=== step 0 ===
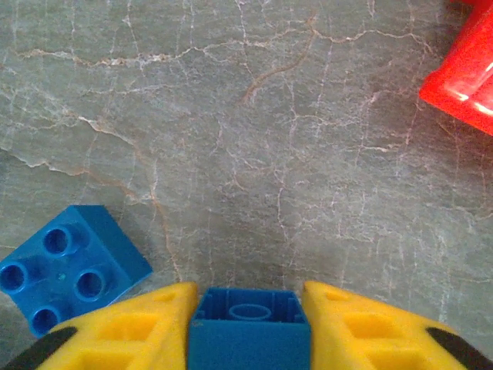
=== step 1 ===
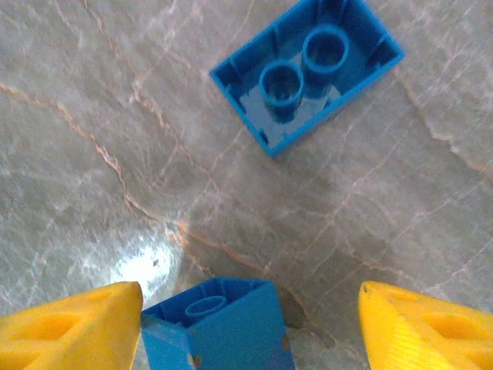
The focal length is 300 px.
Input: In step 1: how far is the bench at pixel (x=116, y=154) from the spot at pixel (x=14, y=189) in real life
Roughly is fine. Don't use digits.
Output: five centimetres
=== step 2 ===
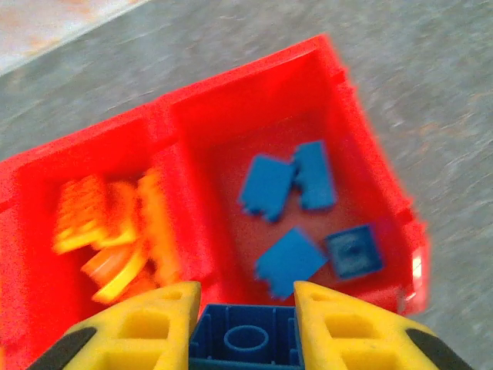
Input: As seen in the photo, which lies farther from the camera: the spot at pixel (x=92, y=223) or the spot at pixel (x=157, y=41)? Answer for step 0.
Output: the spot at pixel (x=157, y=41)
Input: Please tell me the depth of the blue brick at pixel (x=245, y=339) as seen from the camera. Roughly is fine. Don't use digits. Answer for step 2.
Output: nine centimetres
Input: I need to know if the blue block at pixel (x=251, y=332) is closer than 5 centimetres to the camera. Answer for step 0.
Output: no
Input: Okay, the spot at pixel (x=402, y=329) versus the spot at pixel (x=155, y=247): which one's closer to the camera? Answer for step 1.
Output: the spot at pixel (x=402, y=329)
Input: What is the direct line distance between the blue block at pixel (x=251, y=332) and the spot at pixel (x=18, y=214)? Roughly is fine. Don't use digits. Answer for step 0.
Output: ten centimetres
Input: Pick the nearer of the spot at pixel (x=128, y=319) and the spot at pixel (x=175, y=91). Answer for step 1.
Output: the spot at pixel (x=128, y=319)
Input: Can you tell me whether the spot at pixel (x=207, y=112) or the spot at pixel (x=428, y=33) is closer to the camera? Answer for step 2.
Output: the spot at pixel (x=207, y=112)
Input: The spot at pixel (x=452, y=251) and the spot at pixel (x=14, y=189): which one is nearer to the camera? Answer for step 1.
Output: the spot at pixel (x=452, y=251)
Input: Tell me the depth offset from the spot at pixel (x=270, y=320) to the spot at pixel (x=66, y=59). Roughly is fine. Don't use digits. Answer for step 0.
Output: two centimetres
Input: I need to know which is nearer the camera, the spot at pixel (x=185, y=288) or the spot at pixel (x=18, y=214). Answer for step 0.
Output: the spot at pixel (x=185, y=288)
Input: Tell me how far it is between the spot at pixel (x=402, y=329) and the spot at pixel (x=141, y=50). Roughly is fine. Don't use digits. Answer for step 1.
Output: thirteen centimetres
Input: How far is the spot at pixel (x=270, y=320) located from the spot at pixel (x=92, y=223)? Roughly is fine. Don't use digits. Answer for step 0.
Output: six centimetres
